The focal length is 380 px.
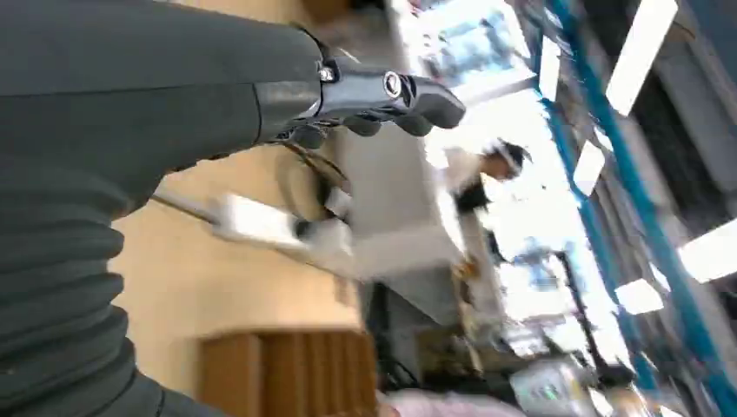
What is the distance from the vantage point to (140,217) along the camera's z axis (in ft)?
1.315

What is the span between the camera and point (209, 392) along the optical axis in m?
0.433

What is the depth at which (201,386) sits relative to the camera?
1.453 ft
